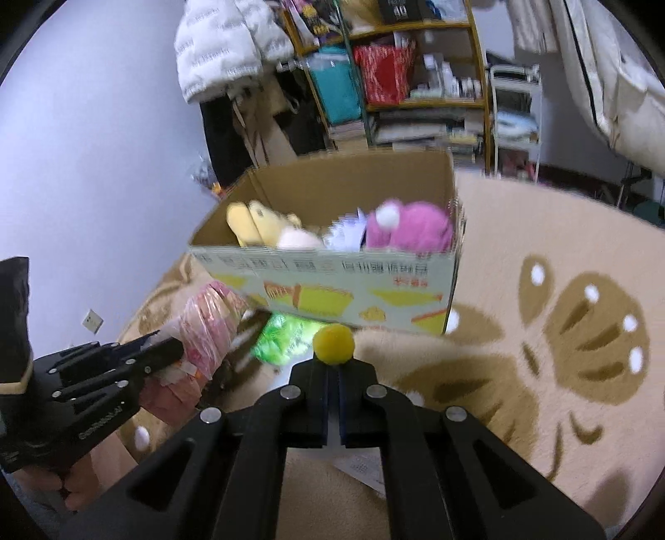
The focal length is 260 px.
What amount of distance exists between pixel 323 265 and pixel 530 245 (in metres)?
0.261

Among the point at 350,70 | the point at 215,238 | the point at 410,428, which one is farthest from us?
the point at 350,70

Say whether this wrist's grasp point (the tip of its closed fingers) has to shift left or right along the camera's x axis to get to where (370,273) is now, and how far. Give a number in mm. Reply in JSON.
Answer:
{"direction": "right", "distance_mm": 25}

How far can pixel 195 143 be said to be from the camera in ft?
3.410

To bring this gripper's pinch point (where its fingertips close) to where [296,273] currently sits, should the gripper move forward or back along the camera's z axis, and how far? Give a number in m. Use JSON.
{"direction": "forward", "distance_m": 0.070}

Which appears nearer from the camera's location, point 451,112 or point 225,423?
point 225,423

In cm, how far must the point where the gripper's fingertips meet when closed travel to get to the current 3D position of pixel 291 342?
11.1

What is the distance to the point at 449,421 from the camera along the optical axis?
6.2 centimetres

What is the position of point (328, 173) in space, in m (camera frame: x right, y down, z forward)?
(-0.003, -0.119, 0.282)

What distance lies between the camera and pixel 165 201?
101.5 cm

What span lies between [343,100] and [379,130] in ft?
0.688

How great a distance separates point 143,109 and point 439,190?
51.49 inches

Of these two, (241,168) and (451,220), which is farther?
(241,168)

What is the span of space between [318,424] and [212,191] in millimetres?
1271

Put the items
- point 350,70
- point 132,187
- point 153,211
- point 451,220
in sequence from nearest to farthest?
point 451,220, point 350,70, point 132,187, point 153,211

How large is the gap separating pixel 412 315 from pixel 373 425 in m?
0.145

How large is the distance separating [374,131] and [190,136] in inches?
35.03

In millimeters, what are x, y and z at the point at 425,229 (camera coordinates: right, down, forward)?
(62, -31, 160)

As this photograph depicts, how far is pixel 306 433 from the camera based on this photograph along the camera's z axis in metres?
0.066

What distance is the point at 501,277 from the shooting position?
0.769ft

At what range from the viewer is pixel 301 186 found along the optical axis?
1.013 feet

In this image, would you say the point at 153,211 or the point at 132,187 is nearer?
the point at 132,187

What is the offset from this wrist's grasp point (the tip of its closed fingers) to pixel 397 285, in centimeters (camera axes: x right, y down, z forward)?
(4.4, -3.0, 4.5)

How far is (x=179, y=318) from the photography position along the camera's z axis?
0.581ft

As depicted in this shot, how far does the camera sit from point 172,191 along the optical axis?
40.46 inches

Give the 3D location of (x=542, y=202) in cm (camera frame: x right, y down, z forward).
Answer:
(32.7, -11.4, 28.7)

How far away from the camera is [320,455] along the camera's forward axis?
180 millimetres
